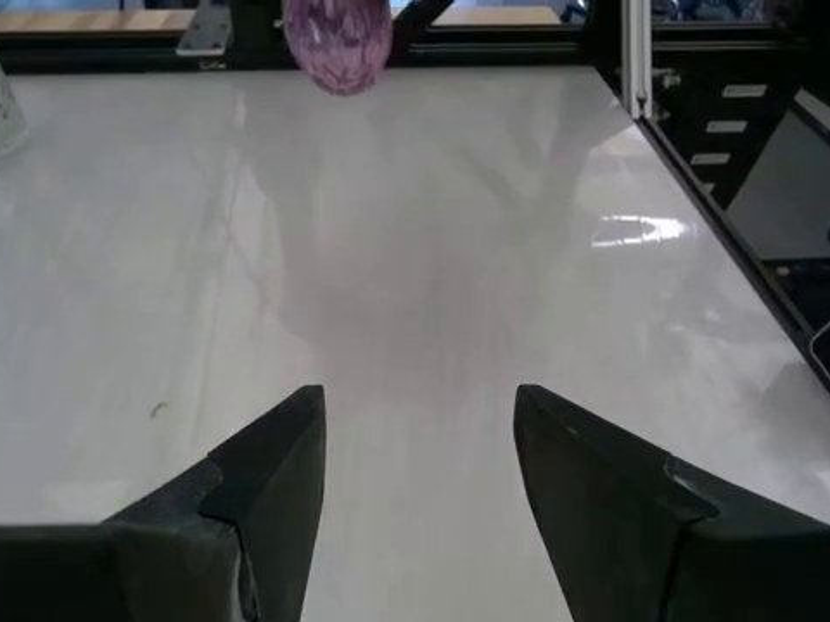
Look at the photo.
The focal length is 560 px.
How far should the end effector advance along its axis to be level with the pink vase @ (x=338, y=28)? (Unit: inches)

9.0 inches

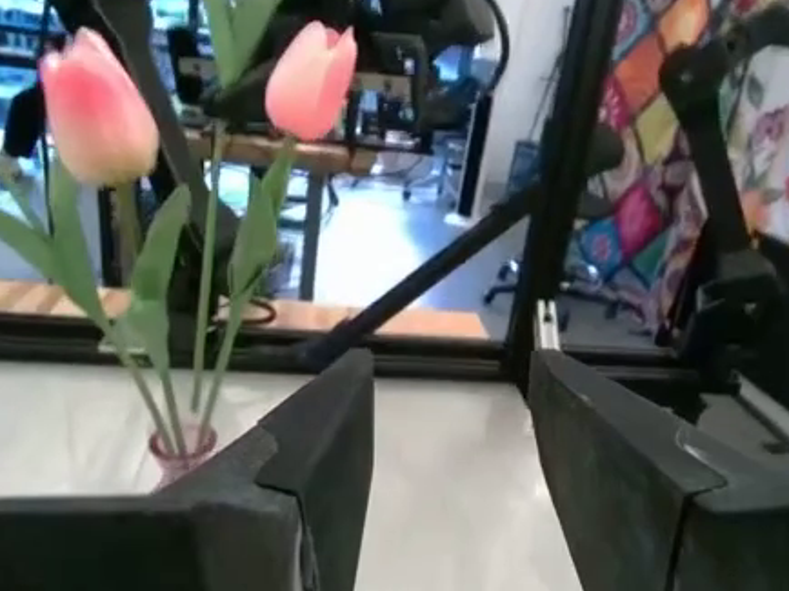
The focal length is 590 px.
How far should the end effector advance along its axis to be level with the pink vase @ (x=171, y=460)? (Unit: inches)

7.0 inches

